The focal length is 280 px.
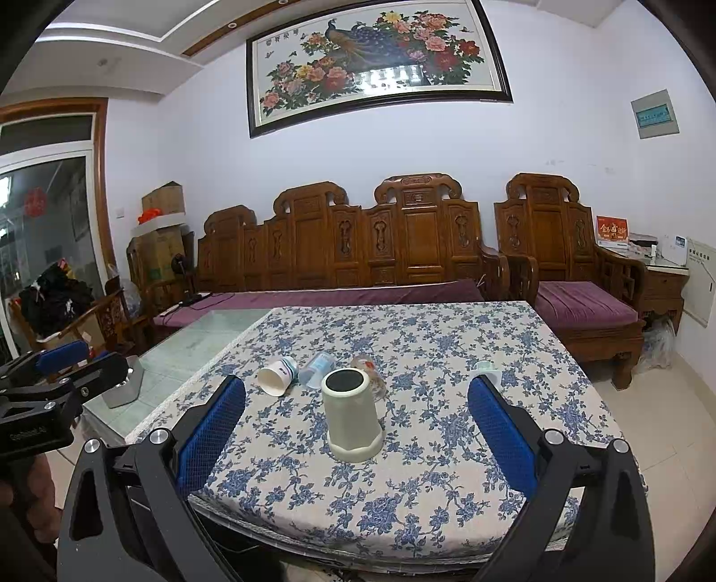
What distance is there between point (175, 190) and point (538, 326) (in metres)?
2.66

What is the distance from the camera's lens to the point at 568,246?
4.198 ft

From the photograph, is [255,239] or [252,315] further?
[255,239]

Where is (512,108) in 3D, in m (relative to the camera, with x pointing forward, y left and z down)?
(1.191, -0.972, -1.205)

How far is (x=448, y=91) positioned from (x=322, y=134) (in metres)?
0.86

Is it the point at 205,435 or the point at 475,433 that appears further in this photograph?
the point at 475,433

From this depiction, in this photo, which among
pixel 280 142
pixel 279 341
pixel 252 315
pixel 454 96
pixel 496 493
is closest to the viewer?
pixel 496 493

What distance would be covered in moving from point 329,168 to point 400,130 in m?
0.52

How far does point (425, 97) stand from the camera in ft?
4.32

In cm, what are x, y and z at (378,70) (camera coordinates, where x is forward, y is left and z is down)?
(131.0, -14.2, -149.7)

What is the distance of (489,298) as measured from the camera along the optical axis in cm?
116.8

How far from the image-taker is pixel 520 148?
1.27 meters

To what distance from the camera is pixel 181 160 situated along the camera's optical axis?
1.88 meters

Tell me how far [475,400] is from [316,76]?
2.08 meters

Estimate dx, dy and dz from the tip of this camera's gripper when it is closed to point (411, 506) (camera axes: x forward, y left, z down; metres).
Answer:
(0.158, -0.073, 0.235)

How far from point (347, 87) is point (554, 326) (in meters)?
1.79

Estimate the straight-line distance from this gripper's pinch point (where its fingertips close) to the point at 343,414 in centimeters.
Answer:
25.2

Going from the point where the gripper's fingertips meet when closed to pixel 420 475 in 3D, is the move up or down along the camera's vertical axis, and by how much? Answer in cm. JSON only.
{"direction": "down", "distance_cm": 21.6}

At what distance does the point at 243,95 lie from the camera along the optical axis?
155.9cm

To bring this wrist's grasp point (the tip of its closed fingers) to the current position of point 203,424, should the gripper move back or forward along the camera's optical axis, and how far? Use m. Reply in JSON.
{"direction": "back", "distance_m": 0.051}

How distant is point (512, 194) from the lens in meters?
1.36

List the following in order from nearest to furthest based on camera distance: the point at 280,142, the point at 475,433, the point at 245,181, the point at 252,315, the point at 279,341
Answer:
the point at 475,433
the point at 279,341
the point at 252,315
the point at 280,142
the point at 245,181

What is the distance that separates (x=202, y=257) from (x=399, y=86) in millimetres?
1964

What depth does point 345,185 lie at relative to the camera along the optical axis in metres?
1.64

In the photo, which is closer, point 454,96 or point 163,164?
point 454,96

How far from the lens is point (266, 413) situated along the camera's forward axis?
20.02 inches

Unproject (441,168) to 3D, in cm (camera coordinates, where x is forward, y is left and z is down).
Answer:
(146.0, -50.9, -80.1)
